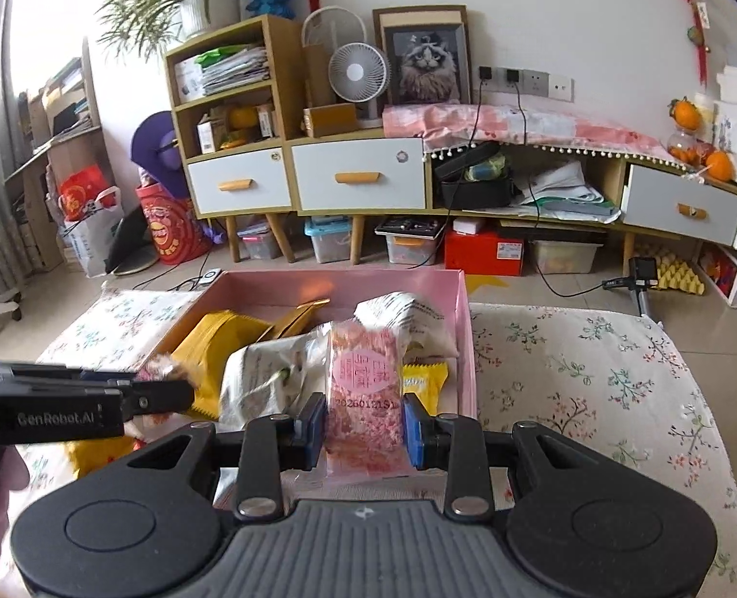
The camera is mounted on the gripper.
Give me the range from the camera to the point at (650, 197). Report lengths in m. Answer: 0.723 metres from the camera.
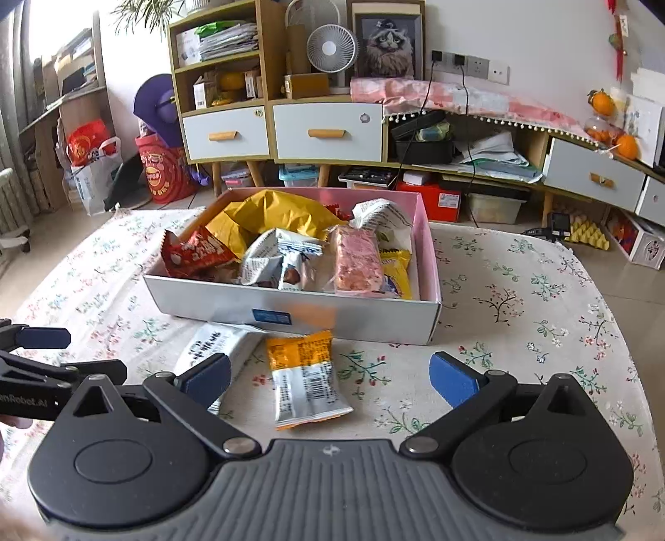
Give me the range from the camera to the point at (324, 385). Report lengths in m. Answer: 0.198 metres from the camera.
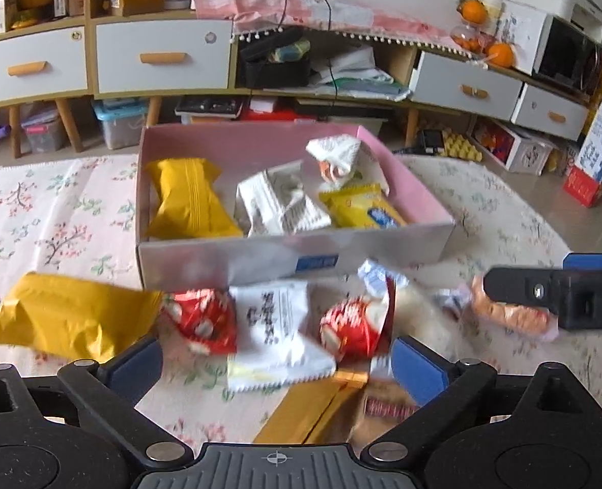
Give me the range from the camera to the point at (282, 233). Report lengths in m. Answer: 0.253 metres from the camera.
